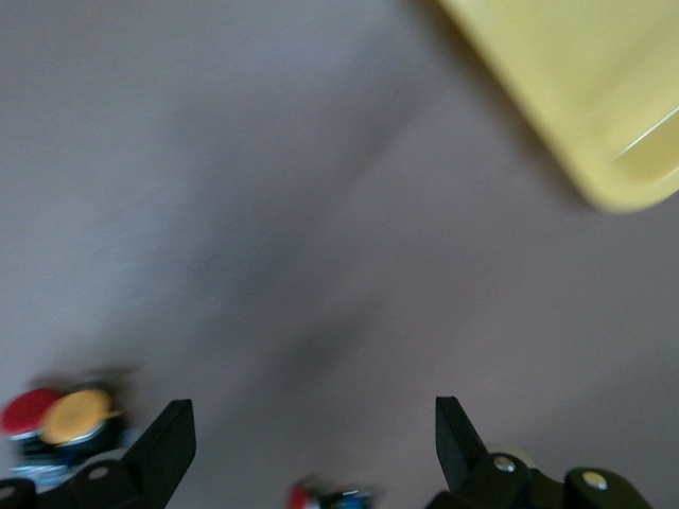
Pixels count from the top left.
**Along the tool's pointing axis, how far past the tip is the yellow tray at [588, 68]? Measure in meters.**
0.083 m

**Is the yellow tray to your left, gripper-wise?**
no

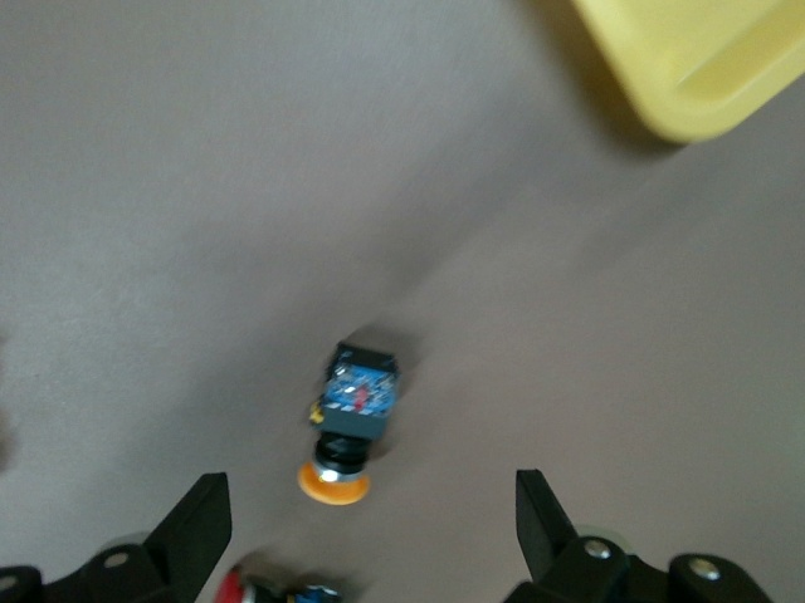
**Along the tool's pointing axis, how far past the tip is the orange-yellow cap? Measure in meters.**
0.089 m

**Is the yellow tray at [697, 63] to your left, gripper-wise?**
no

